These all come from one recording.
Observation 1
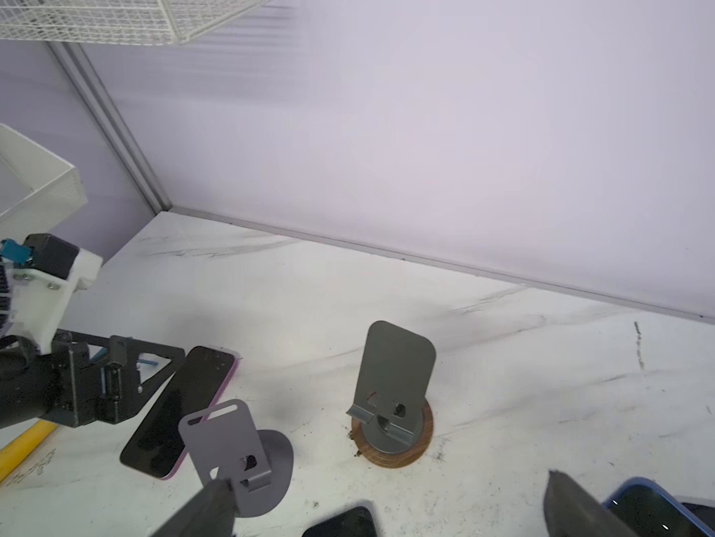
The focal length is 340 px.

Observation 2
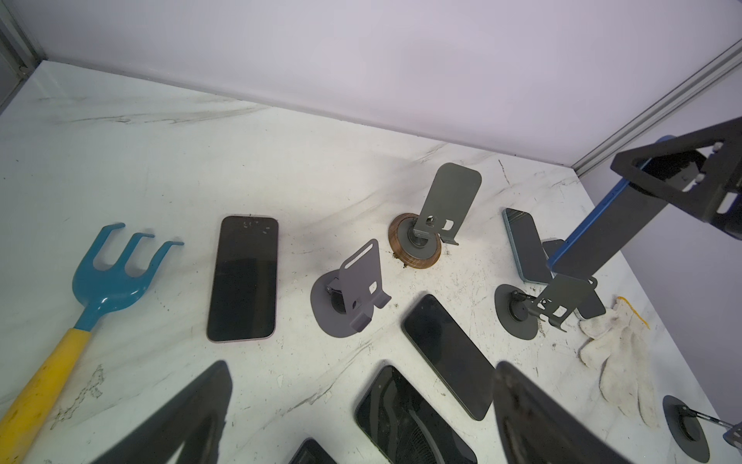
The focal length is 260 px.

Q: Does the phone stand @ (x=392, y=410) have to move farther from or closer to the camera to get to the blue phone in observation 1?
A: closer
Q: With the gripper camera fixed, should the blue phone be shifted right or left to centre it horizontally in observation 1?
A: left
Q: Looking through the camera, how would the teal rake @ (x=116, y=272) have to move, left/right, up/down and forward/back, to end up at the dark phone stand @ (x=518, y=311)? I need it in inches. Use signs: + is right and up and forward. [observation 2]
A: [19.9, -3.3, 6.2]
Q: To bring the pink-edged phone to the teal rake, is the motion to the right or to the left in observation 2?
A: left
